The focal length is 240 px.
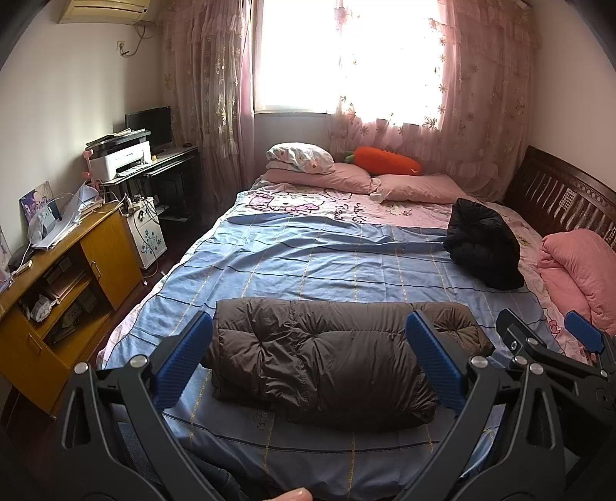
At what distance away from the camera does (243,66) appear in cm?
133.8

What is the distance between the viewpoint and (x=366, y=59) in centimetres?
120.1

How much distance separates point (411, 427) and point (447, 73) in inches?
75.94

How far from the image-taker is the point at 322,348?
0.387 meters

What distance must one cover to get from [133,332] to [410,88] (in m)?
1.940

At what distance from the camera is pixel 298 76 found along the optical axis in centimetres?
144.5

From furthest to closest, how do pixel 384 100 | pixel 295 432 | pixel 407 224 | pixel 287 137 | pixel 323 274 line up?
pixel 287 137 > pixel 384 100 > pixel 407 224 > pixel 323 274 > pixel 295 432

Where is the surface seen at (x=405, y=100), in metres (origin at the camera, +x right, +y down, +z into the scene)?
(0.674, -1.007, 1.320)

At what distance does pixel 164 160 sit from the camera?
1371mm

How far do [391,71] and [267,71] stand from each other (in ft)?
3.054

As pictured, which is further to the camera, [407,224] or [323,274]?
[407,224]

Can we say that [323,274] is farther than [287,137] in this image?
No

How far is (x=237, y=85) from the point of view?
1393 millimetres

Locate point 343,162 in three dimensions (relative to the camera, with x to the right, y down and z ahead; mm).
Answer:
(252, -585, 1587)

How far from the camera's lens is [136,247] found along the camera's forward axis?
1.289m

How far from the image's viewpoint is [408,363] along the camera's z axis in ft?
1.197

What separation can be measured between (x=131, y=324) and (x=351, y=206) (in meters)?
1.089

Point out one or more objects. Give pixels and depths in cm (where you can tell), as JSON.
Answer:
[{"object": "yellow wooden cabinet", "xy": [77, 270]}, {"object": "blue checked sheet", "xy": [293, 266], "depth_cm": 76.7}, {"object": "brown jacket", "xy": [323, 358], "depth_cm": 37.1}, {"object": "orange carrot cushion", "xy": [387, 162], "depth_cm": 147.9}]
